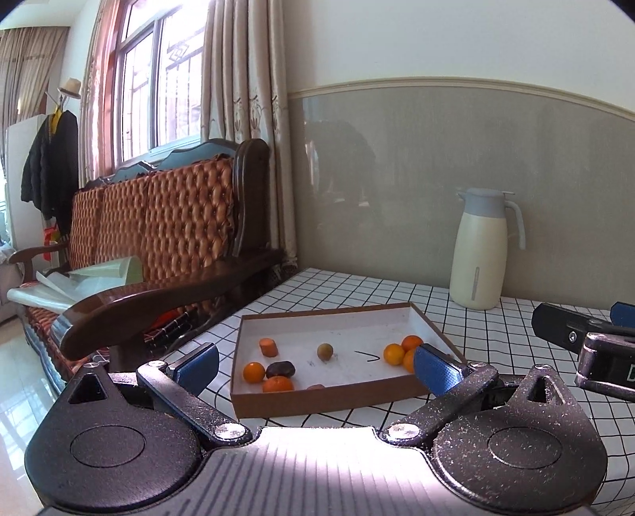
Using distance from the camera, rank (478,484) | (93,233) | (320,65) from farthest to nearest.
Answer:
1. (93,233)
2. (320,65)
3. (478,484)

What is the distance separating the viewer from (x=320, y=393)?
0.35 metres

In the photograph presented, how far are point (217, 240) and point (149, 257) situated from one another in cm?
37.5

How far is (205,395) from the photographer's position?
403 millimetres

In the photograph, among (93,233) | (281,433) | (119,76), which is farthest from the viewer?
(119,76)

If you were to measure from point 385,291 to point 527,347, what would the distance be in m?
0.38

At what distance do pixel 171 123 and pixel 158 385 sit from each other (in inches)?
63.49

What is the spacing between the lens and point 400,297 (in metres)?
0.70

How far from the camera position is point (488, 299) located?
1.969 ft

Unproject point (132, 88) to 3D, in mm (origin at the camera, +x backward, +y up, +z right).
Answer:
(-1420, 1260, -1247)

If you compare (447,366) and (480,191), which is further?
(480,191)

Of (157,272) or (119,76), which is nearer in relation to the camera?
(157,272)

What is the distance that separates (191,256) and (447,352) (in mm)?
746

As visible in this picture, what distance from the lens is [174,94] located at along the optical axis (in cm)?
120.9

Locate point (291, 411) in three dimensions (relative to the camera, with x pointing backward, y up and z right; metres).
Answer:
(-0.355, -0.176, -0.033)

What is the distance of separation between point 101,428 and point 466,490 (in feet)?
0.26

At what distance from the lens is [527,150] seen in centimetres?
56.1

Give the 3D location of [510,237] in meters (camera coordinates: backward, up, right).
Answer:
(-0.647, 0.095, 0.500)

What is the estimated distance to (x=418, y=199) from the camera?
0.74m

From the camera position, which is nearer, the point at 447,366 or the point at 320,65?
the point at 447,366

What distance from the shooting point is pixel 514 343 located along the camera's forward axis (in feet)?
1.56

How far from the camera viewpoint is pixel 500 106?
0.56 m

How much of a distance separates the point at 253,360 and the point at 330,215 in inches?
21.02
